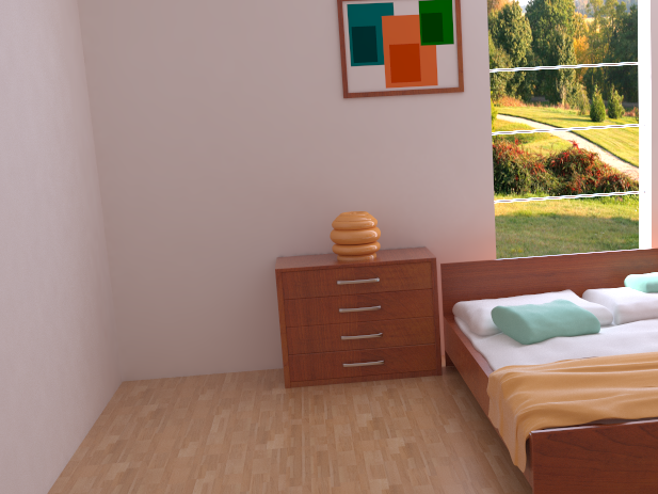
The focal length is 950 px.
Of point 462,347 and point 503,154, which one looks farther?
point 503,154

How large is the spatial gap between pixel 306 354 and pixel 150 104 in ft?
5.01

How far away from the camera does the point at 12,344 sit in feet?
11.2

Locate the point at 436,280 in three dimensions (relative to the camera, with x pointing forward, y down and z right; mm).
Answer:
(4790, 168, 549)

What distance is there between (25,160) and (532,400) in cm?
214

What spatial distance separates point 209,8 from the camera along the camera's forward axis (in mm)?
4987

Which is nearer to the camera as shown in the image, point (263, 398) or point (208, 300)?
point (263, 398)

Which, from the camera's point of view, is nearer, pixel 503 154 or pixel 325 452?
pixel 325 452

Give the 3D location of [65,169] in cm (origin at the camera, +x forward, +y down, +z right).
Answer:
(441, -35, -118)

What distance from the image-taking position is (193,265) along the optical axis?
16.9 ft

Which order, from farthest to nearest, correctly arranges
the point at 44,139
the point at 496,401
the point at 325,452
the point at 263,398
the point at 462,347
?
the point at 263,398, the point at 462,347, the point at 44,139, the point at 325,452, the point at 496,401

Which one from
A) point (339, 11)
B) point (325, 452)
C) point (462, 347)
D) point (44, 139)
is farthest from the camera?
point (339, 11)

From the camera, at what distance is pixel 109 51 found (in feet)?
16.4

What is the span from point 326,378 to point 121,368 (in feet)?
3.85

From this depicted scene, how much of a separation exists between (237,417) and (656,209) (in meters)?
2.59

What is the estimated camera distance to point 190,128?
5.07m

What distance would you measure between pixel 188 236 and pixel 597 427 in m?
2.74

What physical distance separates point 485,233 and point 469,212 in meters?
0.14

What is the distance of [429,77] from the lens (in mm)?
5061

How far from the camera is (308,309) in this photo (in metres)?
4.80

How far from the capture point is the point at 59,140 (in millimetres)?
4348

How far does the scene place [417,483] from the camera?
344cm

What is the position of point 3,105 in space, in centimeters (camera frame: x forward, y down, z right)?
(359, -51, -117)
